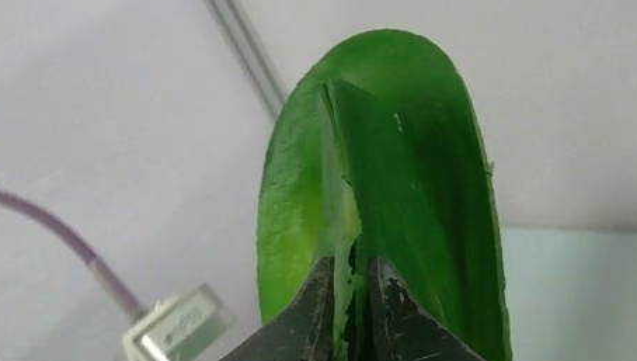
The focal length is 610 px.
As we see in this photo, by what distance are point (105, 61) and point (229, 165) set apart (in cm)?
21.3

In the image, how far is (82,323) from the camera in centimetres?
71.0

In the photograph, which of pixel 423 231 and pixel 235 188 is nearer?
pixel 423 231

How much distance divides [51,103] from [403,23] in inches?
15.96

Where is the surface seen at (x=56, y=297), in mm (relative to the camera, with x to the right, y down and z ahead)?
(-292, 131, 690)

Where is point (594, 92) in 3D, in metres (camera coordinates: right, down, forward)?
(0.285, -0.091, 0.608)

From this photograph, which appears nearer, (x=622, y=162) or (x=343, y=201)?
(x=343, y=201)

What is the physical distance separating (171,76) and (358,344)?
29.49 inches

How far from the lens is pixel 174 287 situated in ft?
2.614

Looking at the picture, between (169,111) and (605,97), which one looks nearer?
(605,97)

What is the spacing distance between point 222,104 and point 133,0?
0.568 ft

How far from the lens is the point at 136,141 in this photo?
762 mm

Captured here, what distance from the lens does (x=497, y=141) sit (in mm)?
717

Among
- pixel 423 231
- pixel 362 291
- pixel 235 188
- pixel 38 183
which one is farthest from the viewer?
pixel 235 188

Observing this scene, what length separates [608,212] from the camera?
680 mm

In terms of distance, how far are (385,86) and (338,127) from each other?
0.030 metres

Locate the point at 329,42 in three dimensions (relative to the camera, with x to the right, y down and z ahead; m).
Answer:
(0.015, -0.176, 0.787)

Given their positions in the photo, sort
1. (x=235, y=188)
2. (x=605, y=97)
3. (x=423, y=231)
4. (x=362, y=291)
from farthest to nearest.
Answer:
(x=235, y=188) → (x=605, y=97) → (x=423, y=231) → (x=362, y=291)

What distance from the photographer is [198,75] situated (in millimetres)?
827

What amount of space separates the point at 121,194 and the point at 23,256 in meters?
0.130

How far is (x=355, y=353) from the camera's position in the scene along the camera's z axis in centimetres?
9.2

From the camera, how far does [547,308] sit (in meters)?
0.639

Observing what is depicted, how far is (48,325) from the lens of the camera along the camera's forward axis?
2.241 ft
